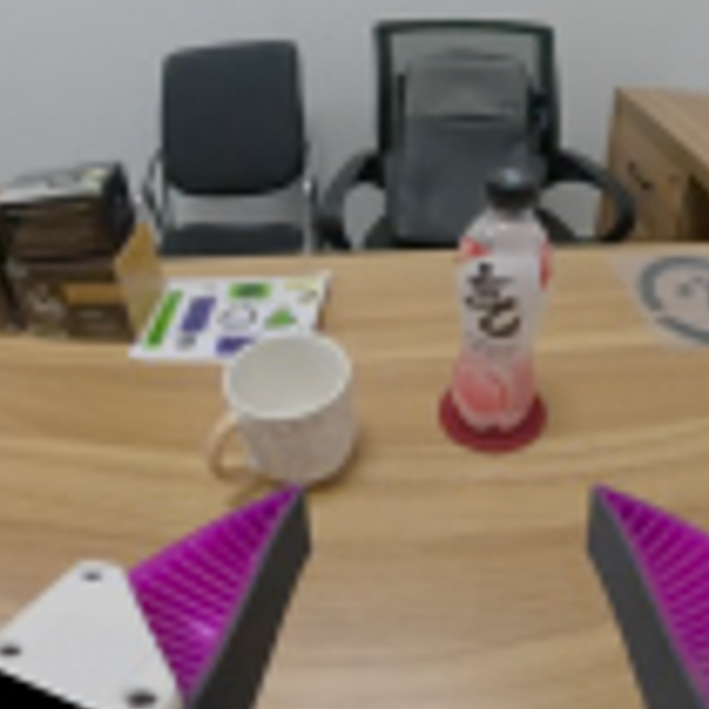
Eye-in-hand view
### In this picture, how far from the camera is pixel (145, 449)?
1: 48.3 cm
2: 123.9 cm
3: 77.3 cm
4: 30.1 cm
1

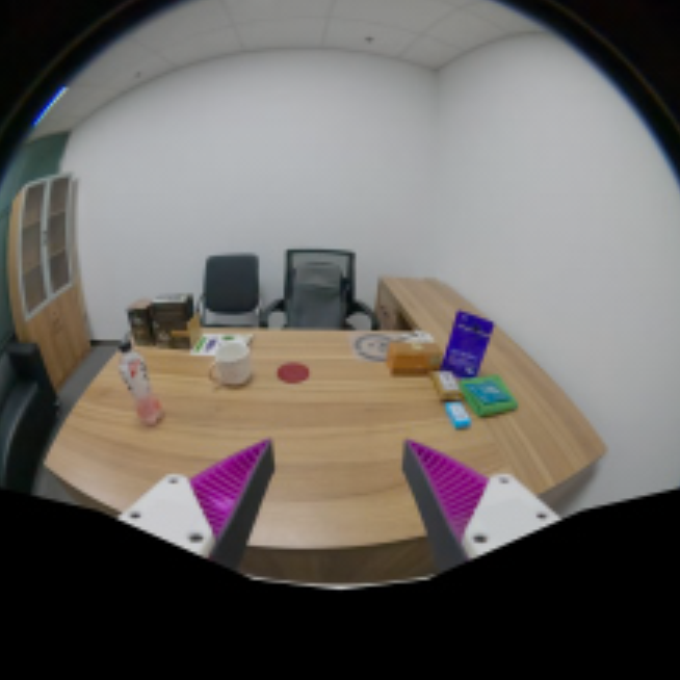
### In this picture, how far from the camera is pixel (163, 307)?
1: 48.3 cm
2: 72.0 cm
2

